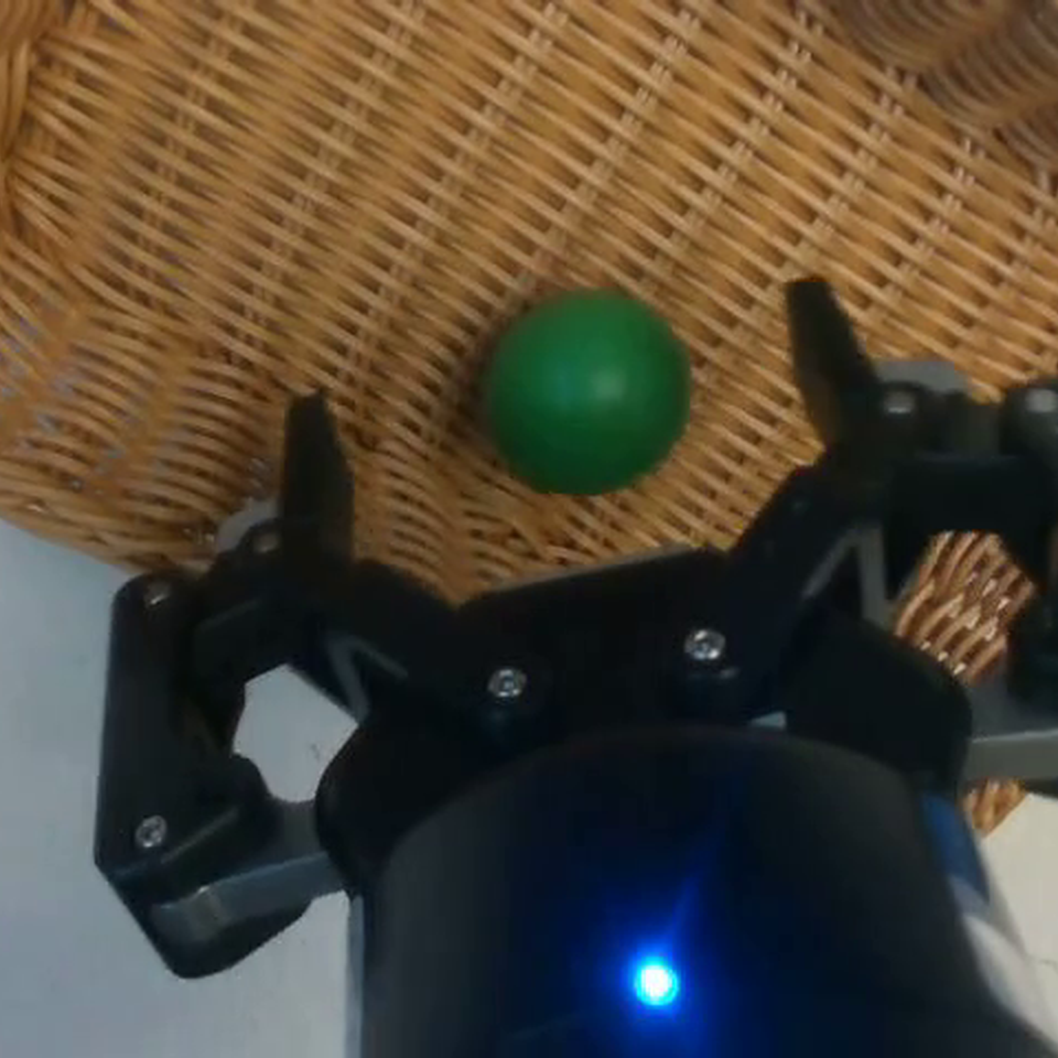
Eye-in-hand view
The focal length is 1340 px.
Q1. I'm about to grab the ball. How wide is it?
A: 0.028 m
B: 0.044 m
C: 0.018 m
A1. B

